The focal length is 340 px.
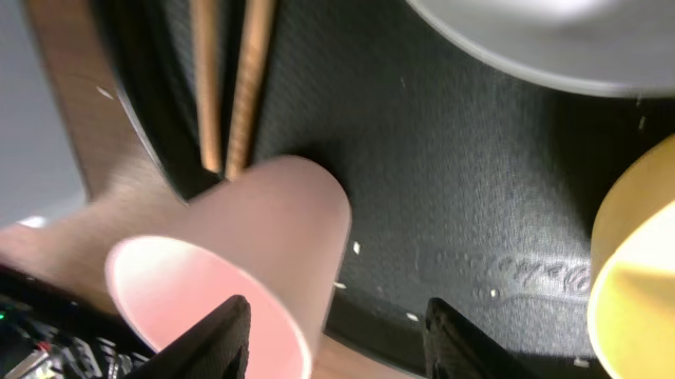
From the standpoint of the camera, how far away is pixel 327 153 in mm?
167

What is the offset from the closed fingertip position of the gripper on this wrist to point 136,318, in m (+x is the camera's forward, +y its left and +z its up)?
(0.031, 0.073, -0.013)

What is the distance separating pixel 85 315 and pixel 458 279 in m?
0.378

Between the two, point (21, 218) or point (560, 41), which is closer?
point (560, 41)

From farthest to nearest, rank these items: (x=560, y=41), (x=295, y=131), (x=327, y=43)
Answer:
(x=295, y=131)
(x=327, y=43)
(x=560, y=41)

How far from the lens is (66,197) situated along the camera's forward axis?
233 mm

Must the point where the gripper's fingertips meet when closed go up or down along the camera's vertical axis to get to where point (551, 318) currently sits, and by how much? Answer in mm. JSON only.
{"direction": "down", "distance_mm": 30}

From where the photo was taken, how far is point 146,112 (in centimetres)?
16.9

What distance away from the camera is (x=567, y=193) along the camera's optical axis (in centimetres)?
13.8

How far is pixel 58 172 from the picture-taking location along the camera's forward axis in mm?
222

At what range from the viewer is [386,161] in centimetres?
15.8

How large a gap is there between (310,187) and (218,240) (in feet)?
0.179

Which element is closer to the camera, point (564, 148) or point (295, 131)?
point (564, 148)

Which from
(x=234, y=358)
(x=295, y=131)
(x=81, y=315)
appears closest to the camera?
(x=234, y=358)

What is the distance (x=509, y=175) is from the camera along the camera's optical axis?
142mm

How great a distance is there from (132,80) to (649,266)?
24.2 cm

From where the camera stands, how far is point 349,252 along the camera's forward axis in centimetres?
19.2

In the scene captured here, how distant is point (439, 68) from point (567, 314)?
13.3 cm

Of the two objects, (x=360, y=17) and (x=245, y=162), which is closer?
(x=360, y=17)

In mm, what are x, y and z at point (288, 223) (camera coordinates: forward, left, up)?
(126, 17, -13)

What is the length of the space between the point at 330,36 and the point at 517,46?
0.069 m

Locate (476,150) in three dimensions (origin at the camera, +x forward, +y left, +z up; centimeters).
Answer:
(14.2, -5.9, 1.6)

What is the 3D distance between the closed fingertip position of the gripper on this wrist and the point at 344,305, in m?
0.124

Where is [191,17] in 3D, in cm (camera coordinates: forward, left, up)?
(15.4, 6.5, 7.7)

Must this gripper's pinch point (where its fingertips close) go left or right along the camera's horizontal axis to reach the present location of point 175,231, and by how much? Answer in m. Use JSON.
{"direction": "left", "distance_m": 0.050}

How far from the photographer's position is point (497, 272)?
0.166 m

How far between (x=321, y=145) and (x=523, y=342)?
15.0 cm
